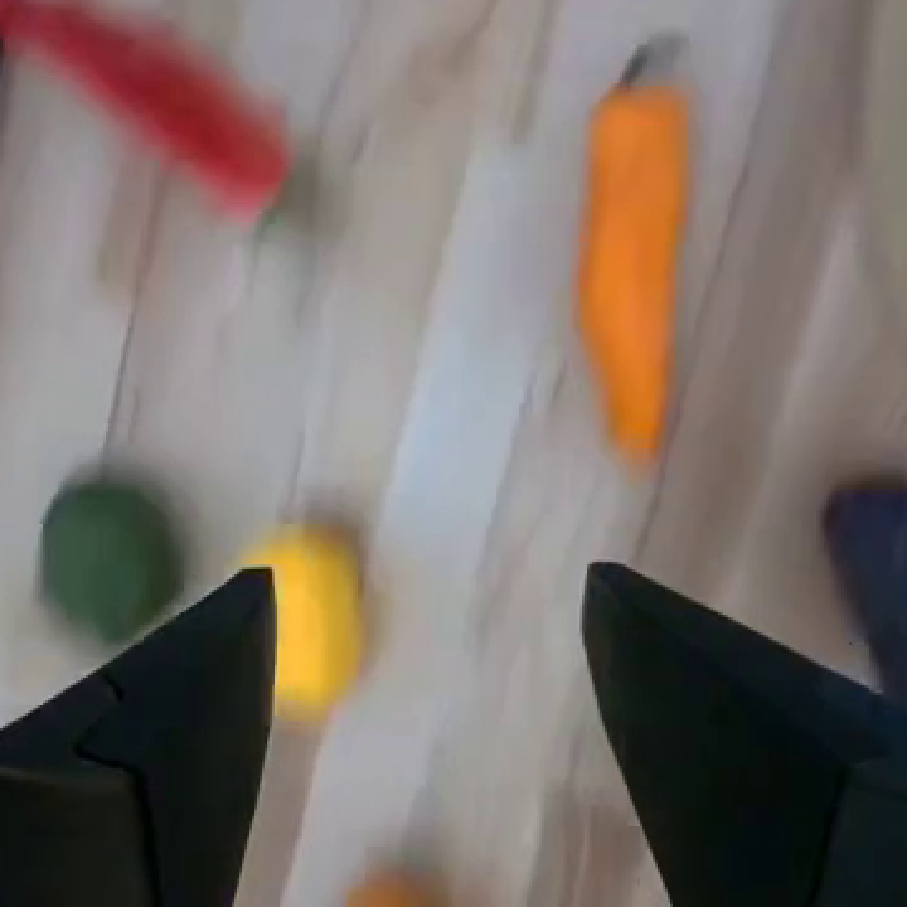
(1) How far is the orange carrot at [638, 122] laterally from where the fingertips are? [centimeters] Use signs: + is right.
Solution: +8.3
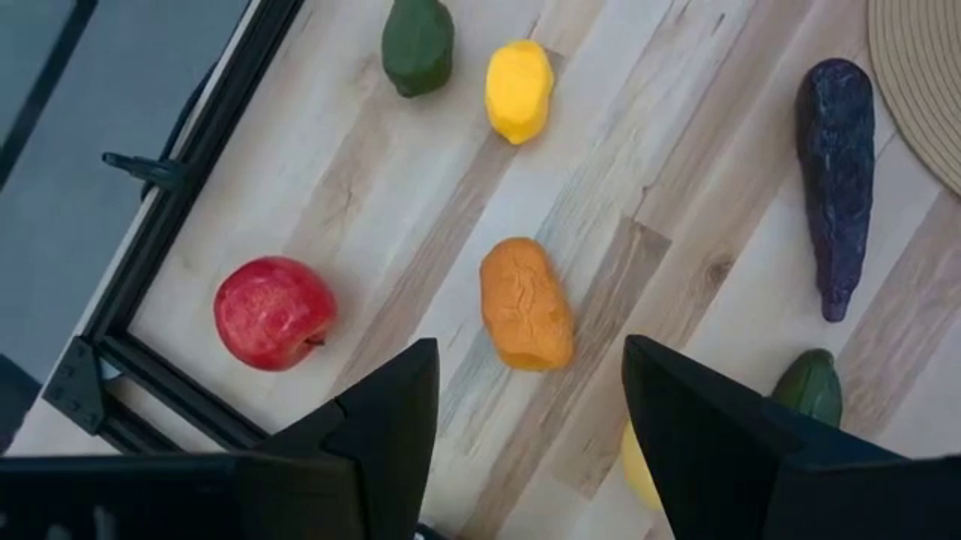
(2) How far is the dark cucumber at [808, 384] laterally from where the fingertips are? [centimeters] Use signs: + is right.
Solution: +19.6
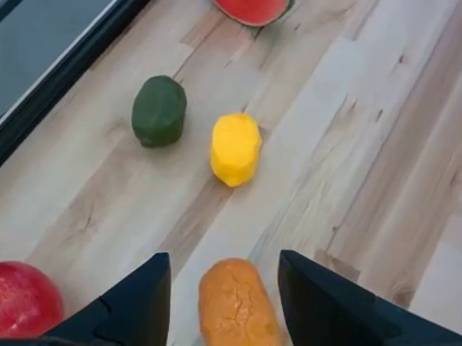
(3) How far is the red apple at [6, 301] laterally from where the fingertips are? [centimeters] Count right as positive.
Solution: -14.3
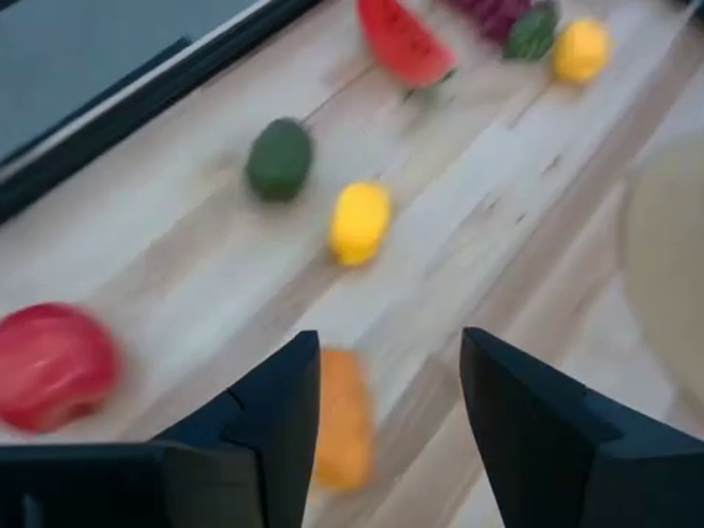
(4) How far is the green vegetable at [280, 151] laterally from where the fingertips are? [centimeters] Use signs: + is right.
Solution: -6.3
